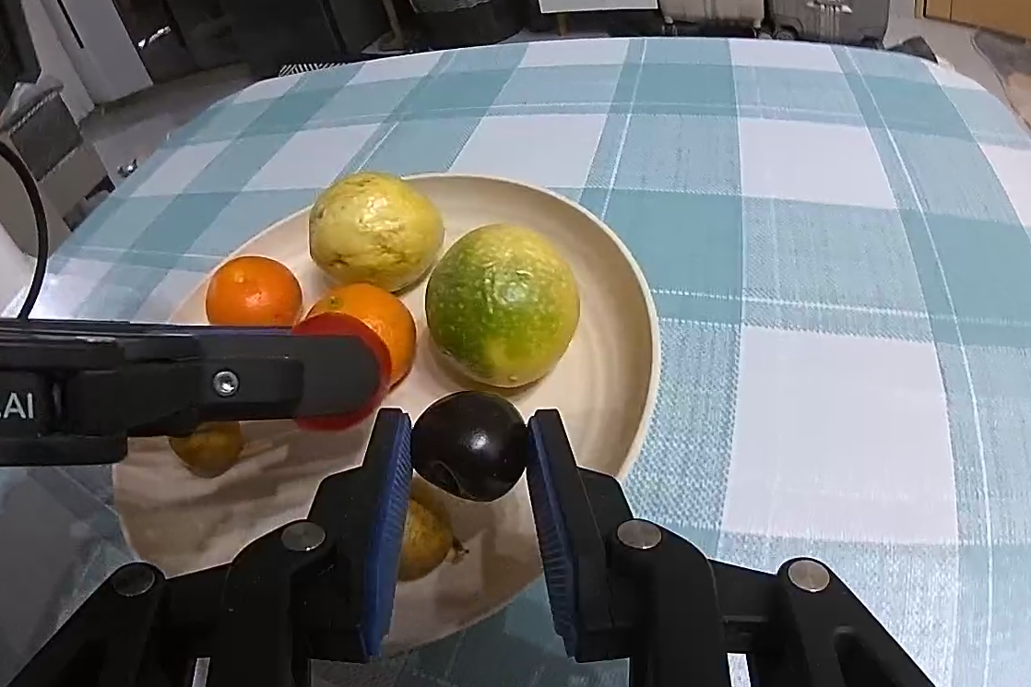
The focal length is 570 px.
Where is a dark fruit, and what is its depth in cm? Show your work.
Position in the image: (468, 442)
Endpoints: (463, 498), (476, 392)
Span in pixels = √((476 − 463)² + (498 − 392)²) = 107 px
Actual span ≈ 2.3 cm
Depth = focal length × actual span / span in pixels = 570 × 2.3 / 107 = 12.3 cm
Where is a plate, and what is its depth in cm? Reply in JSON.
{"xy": [181, 521], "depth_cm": 16.7}
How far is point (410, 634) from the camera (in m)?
0.114
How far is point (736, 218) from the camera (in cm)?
22.0
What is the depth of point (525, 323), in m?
0.157
